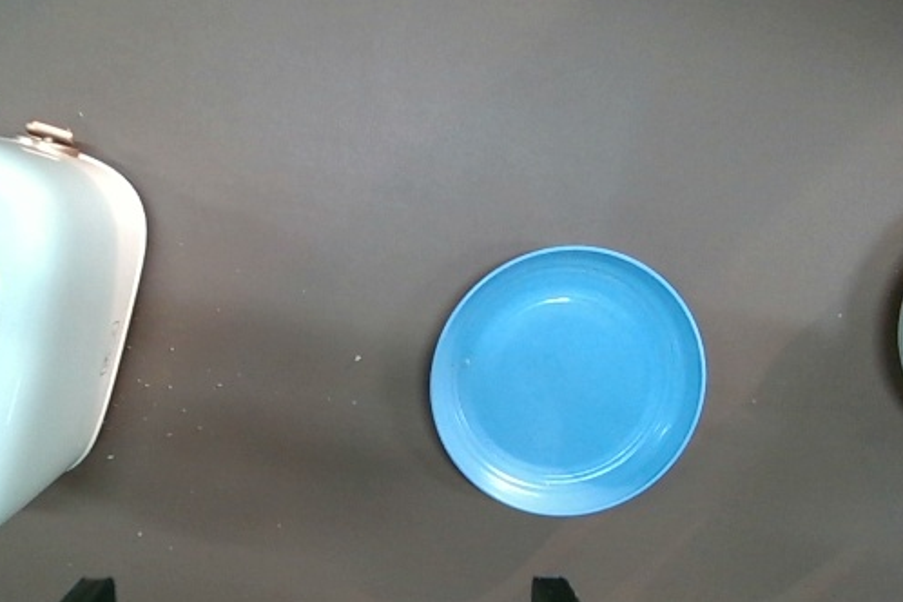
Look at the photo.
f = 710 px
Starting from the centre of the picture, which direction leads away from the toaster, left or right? right
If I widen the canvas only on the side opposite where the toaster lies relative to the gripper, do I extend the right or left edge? right
